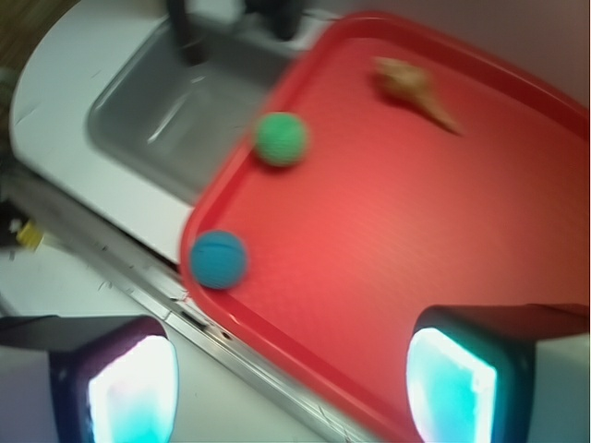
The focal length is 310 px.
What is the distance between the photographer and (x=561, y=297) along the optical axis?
0.226 meters

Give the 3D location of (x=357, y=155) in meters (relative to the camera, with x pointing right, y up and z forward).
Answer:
(0.067, 0.061, 0.265)

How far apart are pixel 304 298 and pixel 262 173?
113 millimetres

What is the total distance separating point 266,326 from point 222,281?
0.049 m

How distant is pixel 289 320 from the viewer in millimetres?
237

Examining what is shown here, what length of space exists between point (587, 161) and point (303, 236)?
274 millimetres

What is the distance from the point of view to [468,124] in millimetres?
266

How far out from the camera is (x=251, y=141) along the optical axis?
267 millimetres

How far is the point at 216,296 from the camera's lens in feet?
0.780

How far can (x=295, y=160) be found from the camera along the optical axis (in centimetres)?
26.5

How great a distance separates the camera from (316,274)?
0.799 ft

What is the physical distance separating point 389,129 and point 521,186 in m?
0.124

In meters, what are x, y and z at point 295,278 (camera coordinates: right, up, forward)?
(0.011, -0.042, 0.245)

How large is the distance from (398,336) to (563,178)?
20.8 cm

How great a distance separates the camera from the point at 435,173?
25.5cm

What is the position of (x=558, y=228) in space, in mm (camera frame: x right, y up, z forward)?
(237, -2, 240)

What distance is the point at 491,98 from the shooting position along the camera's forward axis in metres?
0.271

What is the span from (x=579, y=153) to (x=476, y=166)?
0.109 metres
